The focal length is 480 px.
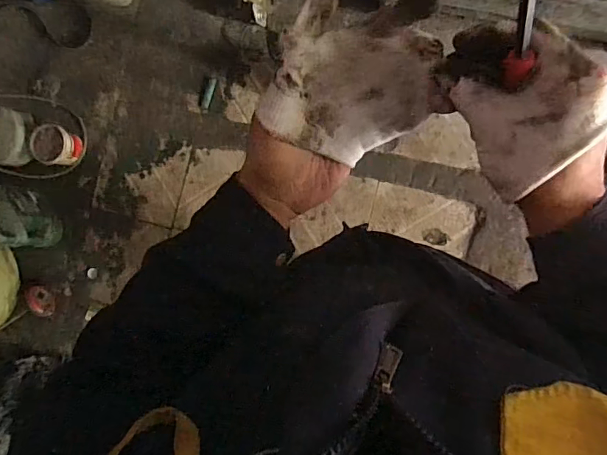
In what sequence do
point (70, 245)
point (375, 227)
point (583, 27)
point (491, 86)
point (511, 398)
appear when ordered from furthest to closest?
point (70, 245)
point (375, 227)
point (583, 27)
point (491, 86)
point (511, 398)

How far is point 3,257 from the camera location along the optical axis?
4.946 feet

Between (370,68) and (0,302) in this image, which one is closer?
(370,68)

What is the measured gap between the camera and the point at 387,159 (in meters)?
1.49

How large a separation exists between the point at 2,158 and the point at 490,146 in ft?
5.16

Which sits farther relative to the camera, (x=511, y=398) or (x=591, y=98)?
(x=591, y=98)

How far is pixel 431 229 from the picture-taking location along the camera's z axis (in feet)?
4.91

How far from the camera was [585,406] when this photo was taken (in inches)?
9.50

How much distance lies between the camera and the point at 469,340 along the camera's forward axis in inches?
11.92

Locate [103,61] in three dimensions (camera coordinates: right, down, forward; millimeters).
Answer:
(-706, -584, 1626)

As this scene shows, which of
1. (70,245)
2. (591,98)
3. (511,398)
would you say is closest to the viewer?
(511,398)

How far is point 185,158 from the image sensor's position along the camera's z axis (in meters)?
1.57

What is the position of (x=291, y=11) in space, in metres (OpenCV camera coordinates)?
(-0.045, -0.714, 1.572)

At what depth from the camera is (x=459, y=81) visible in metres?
0.34

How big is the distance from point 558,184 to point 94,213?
1644 millimetres

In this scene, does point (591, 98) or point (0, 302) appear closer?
point (591, 98)

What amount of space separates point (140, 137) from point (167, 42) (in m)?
0.33

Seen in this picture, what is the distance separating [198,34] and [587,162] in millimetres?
1514

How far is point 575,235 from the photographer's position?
1.102 ft

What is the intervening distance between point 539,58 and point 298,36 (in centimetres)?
15.1

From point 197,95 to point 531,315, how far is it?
142.0cm

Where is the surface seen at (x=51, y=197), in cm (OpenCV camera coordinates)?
(-86.7, -10.5, 157.9)

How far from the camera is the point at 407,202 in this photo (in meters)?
1.51
